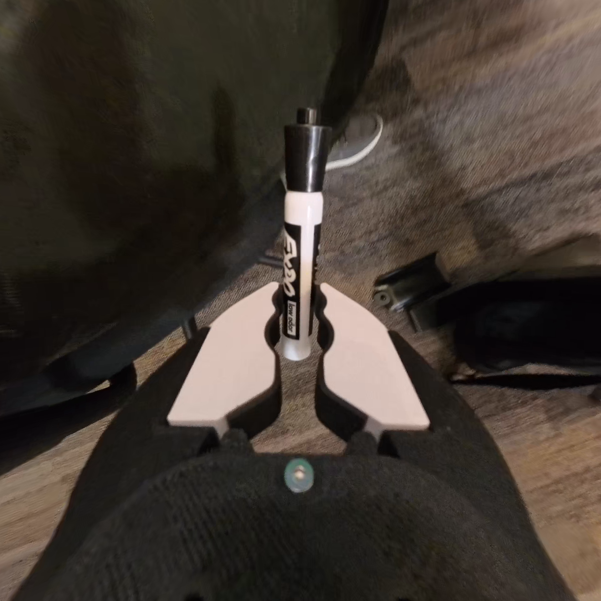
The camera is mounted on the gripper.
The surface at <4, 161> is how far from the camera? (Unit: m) The camera's distance to the surface at <4, 161> comes out to 0.141 m.
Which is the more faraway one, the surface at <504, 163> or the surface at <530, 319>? Of the surface at <504, 163> and the surface at <530, 319>, the one with the larger depth is the surface at <504, 163>.
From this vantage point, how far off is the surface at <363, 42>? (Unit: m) The surface at <363, 42> sits 0.272 m from the camera.
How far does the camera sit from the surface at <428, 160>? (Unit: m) From the viewpoint of this photo, the surface at <428, 160> is 0.742 m away.
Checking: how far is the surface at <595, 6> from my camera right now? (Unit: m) From where the picture was taken, the surface at <595, 6> is about 0.697 m away.
